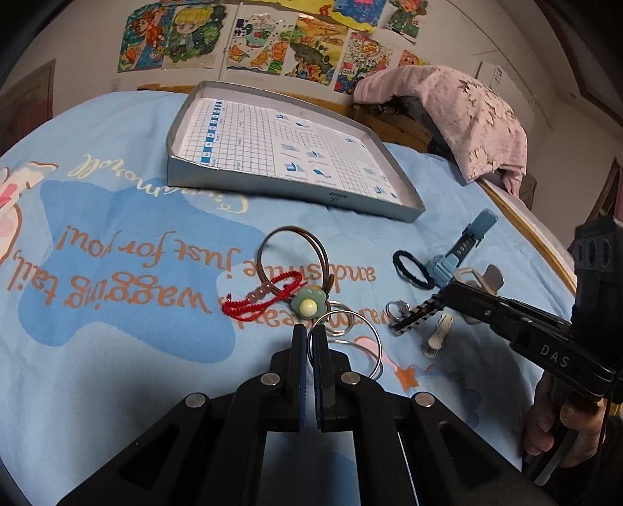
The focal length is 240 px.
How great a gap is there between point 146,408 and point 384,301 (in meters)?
0.187

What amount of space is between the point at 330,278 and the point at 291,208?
0.344ft

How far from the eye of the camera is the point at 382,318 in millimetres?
181

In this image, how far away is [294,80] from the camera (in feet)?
2.924

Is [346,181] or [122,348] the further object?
[346,181]

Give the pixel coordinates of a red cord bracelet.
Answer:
(269, 297)

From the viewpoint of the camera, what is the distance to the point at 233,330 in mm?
123

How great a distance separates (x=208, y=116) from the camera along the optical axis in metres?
0.273

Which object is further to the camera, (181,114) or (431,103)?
(431,103)

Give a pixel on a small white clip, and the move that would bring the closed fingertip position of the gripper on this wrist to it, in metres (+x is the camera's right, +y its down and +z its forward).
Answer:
[437, 334], offset (0.109, 0.018, 0.045)

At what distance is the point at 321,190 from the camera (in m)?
0.247

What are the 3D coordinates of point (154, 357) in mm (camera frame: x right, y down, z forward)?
(-72, 41, 90)

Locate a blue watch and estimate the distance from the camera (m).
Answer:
(460,249), 0.227 m

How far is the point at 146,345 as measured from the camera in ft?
0.301

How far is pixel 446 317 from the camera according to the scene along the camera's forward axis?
196 mm

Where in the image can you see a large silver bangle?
[371, 338]

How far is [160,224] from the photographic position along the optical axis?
0.516 ft

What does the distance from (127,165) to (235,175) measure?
115 mm

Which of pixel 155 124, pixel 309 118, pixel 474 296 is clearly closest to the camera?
pixel 474 296

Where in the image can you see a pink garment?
(460, 113)

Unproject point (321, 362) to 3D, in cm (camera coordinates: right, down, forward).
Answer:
(0.5, 3.6, 9.0)

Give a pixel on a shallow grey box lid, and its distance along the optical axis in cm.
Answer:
[405, 177], 37.4 cm

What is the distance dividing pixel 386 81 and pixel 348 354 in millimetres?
1097
